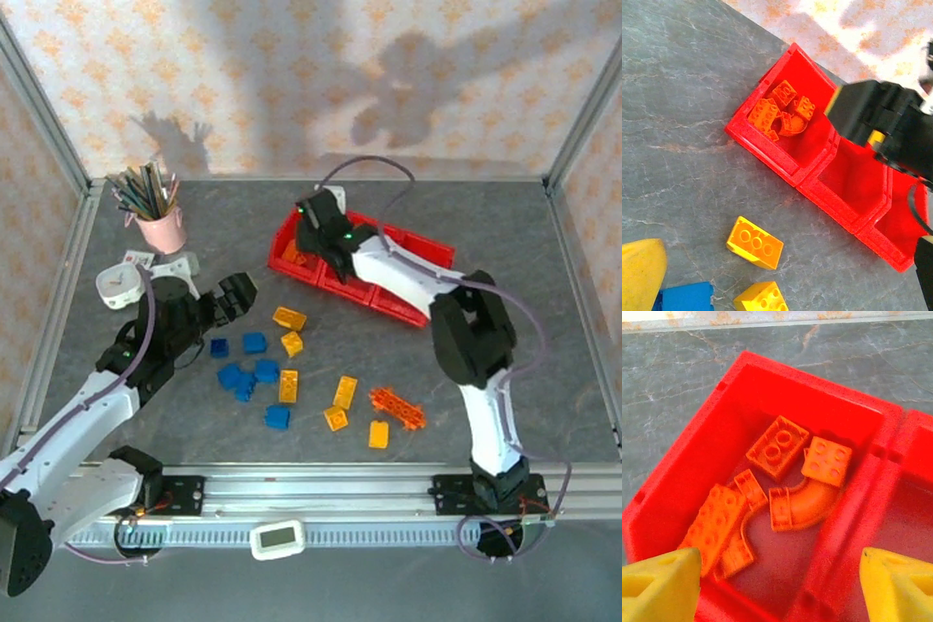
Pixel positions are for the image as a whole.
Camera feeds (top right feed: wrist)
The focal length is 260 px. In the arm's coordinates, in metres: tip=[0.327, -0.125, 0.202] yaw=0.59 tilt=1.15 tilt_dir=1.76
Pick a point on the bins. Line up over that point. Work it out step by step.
Bins: at (769, 155)
Where the gripper would land: (648, 284)
Error right in the image ≈ 0.097 m
Error up in the image ≈ 0.150 m
Image right, in the arm's axes = (cos(yaw), sin(yaw)) = (cos(0.59), sin(0.59)) = (0.831, 0.556)
Image up, in the arm's axes = (-sin(yaw), cos(yaw)) = (-0.556, 0.831)
Move = error right × image right + error up × image up = 0.097 × (0.831, 0.556) + 0.150 × (-0.556, 0.831) = (-0.003, 0.179) m
New position = tip + move = (0.327, -0.125) + (-0.003, 0.179) = (0.324, 0.054) m
Length of the move = √((-0.003)² + 0.179²) = 0.179 m
Already lined up (within 0.02 m)? 0.179 ≥ 0.02, so no
